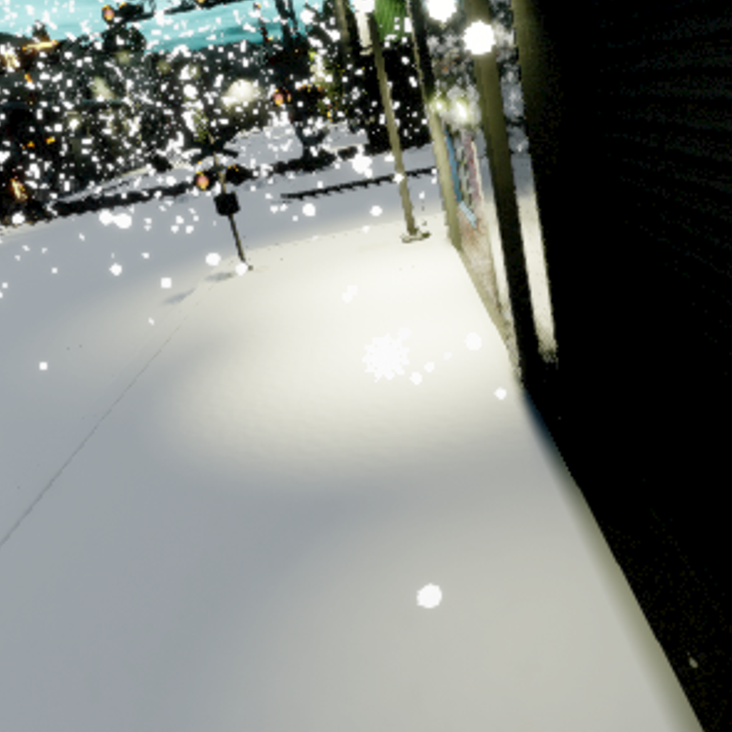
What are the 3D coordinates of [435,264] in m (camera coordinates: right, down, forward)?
(1.31, -1.86, 14.47)

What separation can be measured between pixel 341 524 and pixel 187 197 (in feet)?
120

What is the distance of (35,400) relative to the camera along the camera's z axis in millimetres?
12446

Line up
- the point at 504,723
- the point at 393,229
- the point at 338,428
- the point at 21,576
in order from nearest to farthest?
the point at 504,723 → the point at 21,576 → the point at 338,428 → the point at 393,229

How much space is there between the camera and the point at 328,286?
14.5m

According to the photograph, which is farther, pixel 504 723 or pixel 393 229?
pixel 393 229

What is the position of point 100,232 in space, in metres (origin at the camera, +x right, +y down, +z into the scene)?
(-10.70, -5.47, 33.59)

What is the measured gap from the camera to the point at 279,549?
6220 mm

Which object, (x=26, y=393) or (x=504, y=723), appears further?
(x=26, y=393)

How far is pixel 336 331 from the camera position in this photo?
11.6 metres

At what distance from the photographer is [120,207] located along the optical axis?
41526 millimetres

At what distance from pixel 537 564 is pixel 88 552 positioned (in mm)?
3848

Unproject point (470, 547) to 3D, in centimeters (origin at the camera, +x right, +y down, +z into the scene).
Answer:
(76, 130, 565)

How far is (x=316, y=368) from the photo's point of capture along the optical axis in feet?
33.5

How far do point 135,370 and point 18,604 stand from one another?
571cm

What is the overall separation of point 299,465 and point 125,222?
2696 millimetres

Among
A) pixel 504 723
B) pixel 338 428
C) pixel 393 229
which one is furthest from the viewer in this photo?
pixel 393 229

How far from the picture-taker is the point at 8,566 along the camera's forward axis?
6.97m

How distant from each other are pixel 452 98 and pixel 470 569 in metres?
8.39

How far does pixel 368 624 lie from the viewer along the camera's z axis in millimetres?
5077

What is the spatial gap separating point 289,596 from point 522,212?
4.01m

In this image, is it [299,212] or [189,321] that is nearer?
[189,321]

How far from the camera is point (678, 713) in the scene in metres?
3.84
